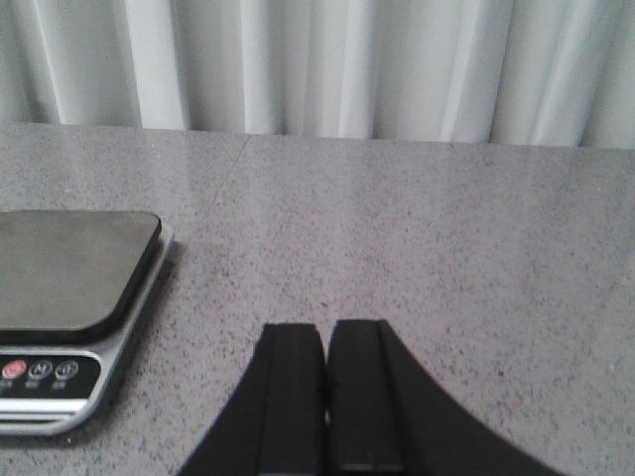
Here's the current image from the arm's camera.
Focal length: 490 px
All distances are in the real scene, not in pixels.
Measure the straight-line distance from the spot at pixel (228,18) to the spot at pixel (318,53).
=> 126 mm.
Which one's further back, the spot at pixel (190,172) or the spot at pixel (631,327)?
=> The spot at pixel (190,172).
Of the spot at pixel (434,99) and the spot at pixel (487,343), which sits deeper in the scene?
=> The spot at pixel (434,99).
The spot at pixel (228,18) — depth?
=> 645 mm.
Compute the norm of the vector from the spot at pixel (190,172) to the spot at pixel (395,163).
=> 247 mm.
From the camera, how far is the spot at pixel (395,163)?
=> 606 mm.
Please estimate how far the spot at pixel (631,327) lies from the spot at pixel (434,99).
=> 403 mm.
